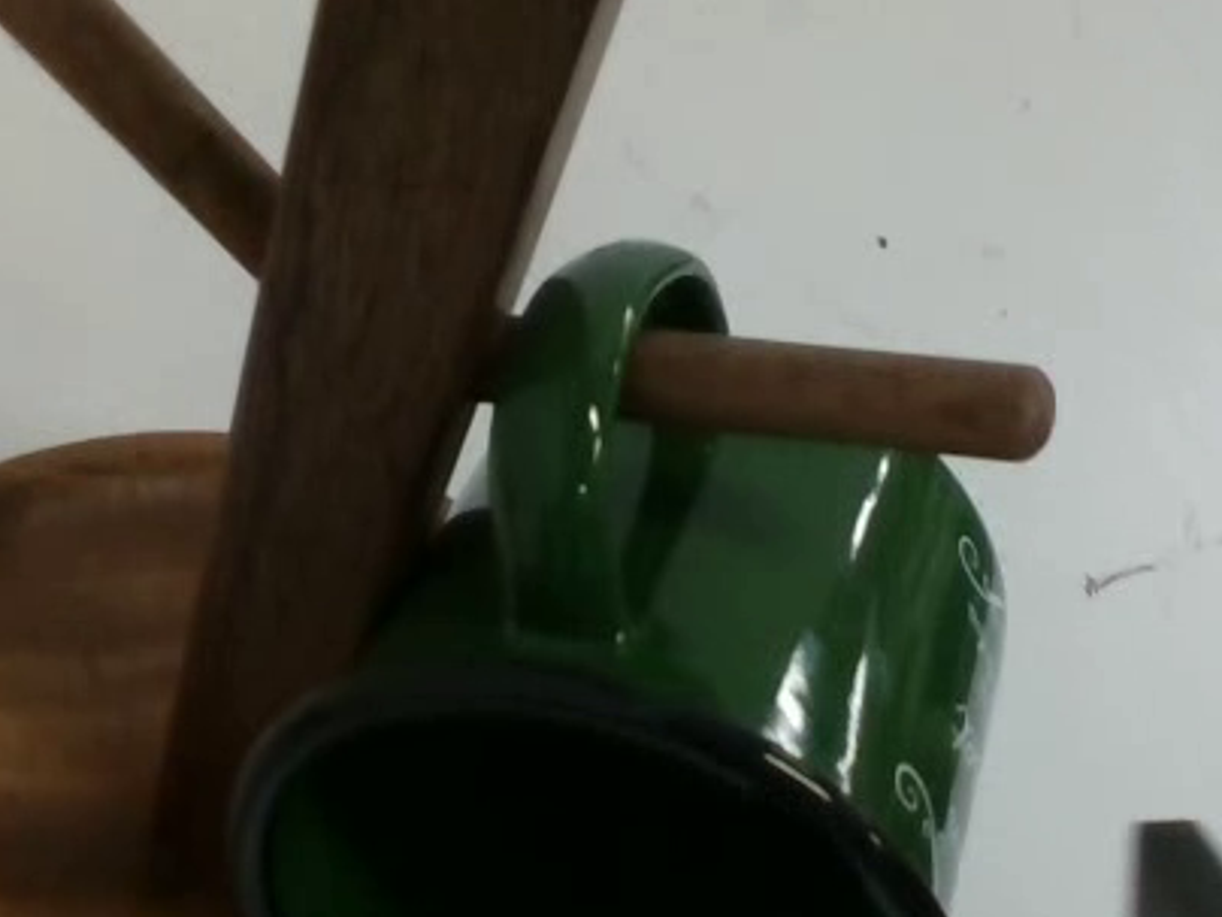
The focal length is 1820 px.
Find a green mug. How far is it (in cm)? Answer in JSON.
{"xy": [645, 746], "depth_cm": 20.1}
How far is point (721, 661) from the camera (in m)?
0.20
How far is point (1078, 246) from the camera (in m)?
0.46
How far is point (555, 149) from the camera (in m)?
0.19
